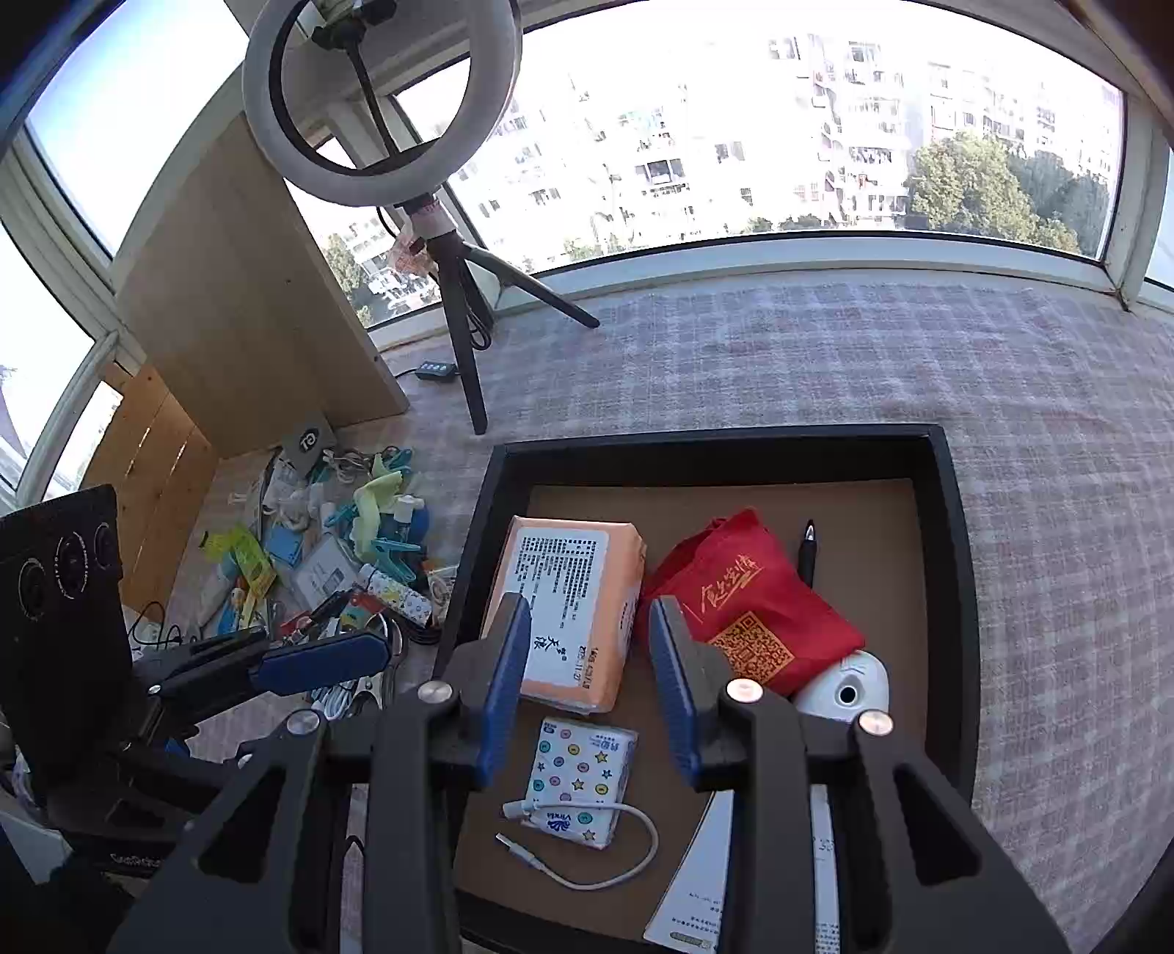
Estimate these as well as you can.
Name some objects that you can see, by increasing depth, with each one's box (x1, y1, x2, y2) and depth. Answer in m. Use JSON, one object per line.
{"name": "white plastic device", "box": [793, 651, 889, 722], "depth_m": 0.178}
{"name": "red pouch", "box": [636, 509, 864, 696], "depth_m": 0.224}
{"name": "black tray", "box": [434, 423, 980, 951], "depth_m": 0.241}
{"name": "orange tissue pack", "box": [481, 517, 646, 714], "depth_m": 0.259}
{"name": "black pen", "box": [796, 520, 817, 588], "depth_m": 0.262}
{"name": "white bottle", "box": [392, 495, 425, 542], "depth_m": 0.365}
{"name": "white box", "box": [294, 534, 357, 610], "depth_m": 0.370}

